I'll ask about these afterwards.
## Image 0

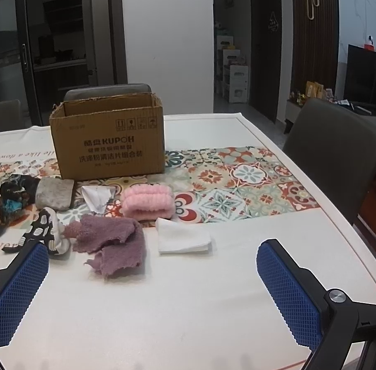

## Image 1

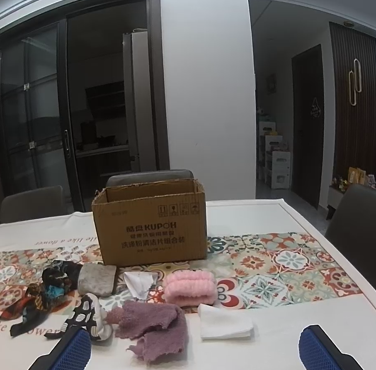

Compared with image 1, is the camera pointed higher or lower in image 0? Lower.
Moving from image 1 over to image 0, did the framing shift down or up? Down.
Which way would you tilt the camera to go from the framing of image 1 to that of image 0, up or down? Down.
